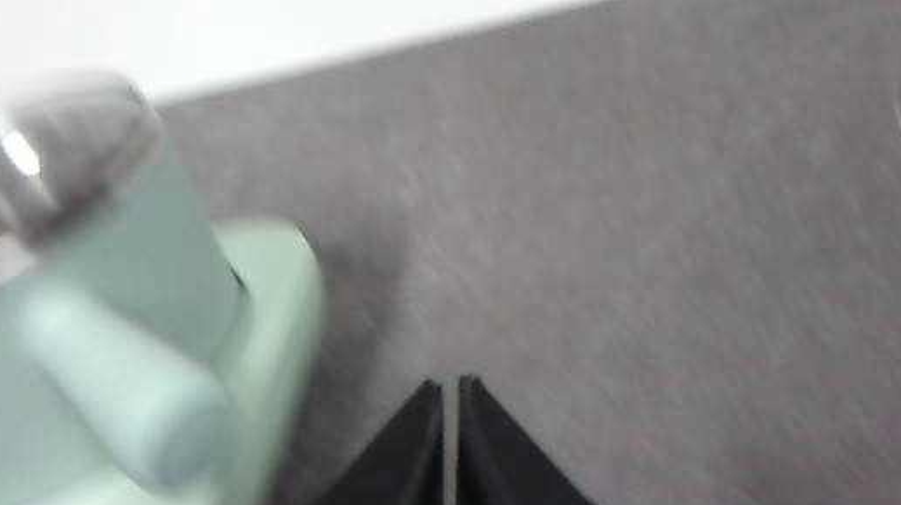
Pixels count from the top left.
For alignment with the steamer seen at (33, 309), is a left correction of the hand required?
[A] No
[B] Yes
B
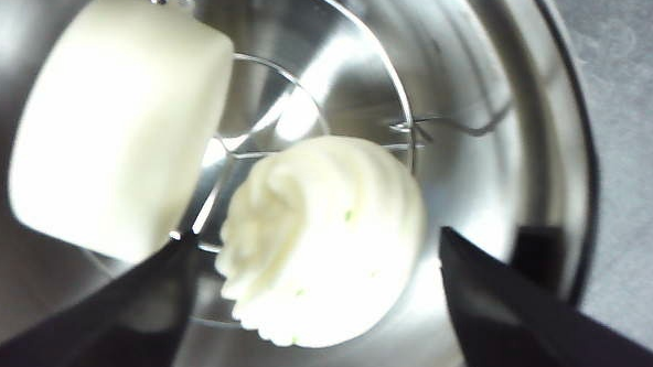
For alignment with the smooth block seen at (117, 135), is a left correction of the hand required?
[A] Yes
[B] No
A
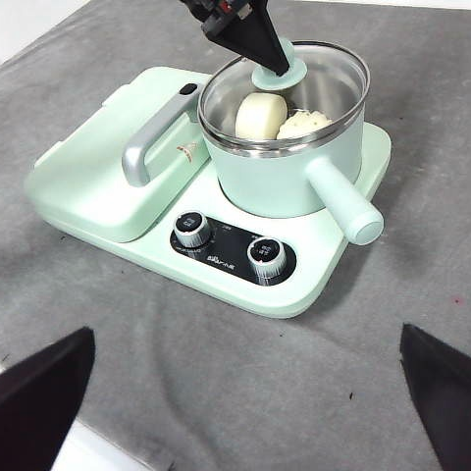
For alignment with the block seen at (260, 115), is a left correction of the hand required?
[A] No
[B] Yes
A
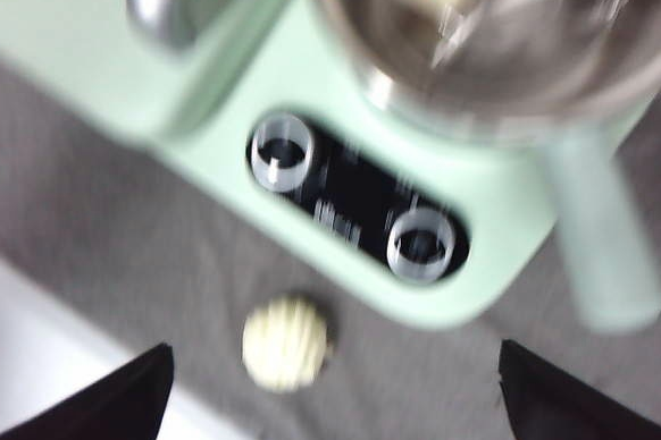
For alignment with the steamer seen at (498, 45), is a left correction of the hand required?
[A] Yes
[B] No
B
